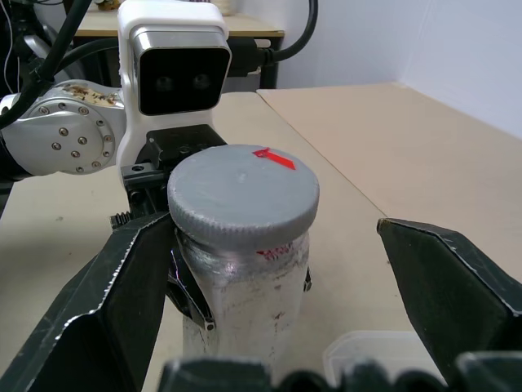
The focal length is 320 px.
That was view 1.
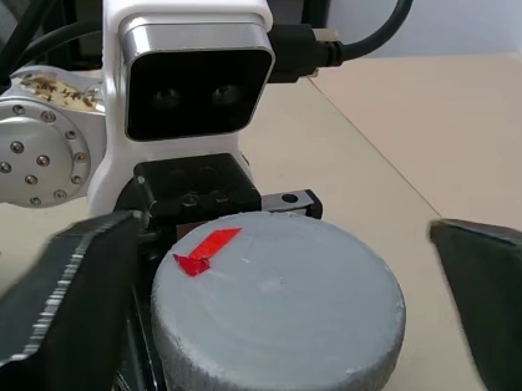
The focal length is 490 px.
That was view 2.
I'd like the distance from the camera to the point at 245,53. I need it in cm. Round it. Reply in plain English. The distance between the lens and the point at 245,53 is 13 cm.
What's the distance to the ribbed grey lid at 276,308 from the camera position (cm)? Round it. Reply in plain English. By my estimate, the ribbed grey lid at 276,308 is 9 cm from the camera.
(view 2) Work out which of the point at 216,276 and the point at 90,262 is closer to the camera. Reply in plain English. Between the point at 216,276 and the point at 90,262, the one closer to the camera is the point at 90,262.
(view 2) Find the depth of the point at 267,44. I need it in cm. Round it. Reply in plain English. From the lens, the point at 267,44 is about 13 cm away.
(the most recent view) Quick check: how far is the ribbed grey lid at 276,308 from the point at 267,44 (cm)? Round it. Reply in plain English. Taking depth into account, the ribbed grey lid at 276,308 and the point at 267,44 are 8 cm apart.
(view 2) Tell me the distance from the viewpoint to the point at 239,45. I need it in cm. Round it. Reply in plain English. The depth at the point at 239,45 is 13 cm.
